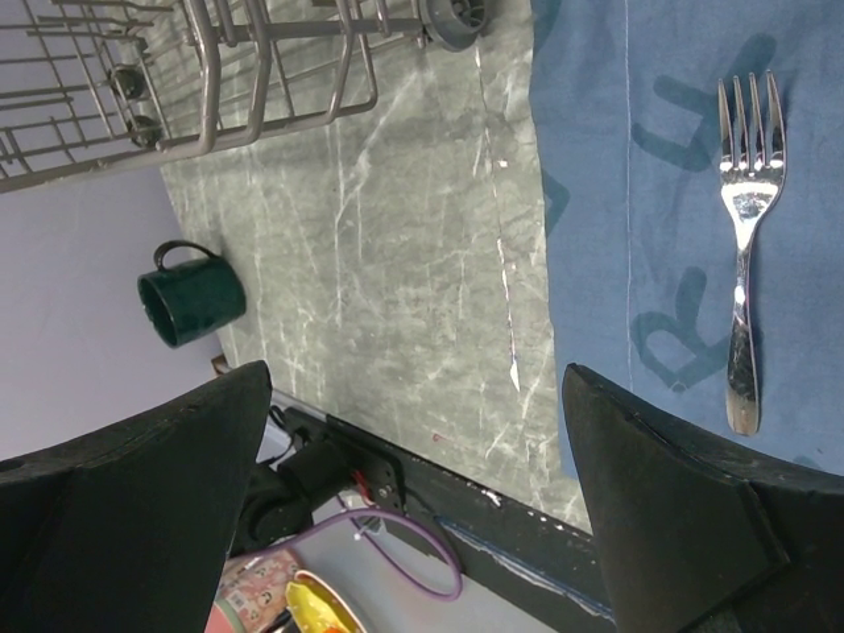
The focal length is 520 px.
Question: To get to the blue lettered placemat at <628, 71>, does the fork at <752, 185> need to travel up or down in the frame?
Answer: up

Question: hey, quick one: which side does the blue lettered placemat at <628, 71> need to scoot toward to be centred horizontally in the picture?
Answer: left

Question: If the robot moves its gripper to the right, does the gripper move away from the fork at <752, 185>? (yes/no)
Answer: no

